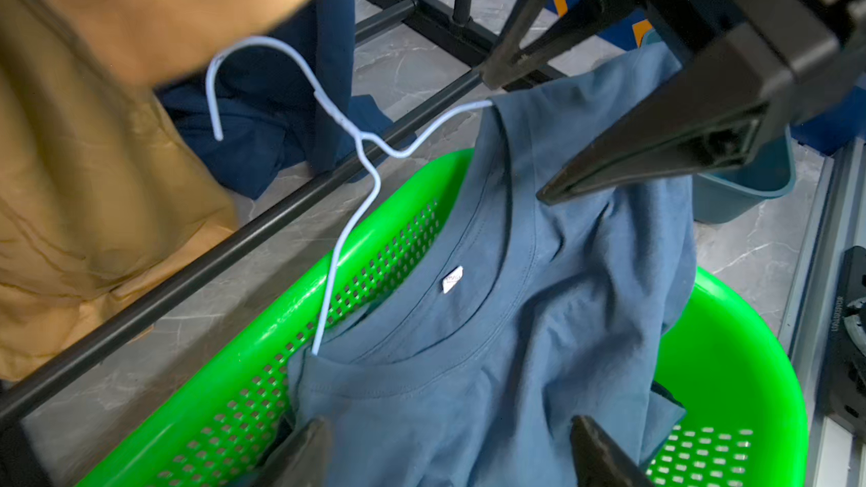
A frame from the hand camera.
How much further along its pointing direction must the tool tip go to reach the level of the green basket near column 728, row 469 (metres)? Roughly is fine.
0.05 metres

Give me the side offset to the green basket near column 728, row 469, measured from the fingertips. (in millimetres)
Right by 152 millimetres

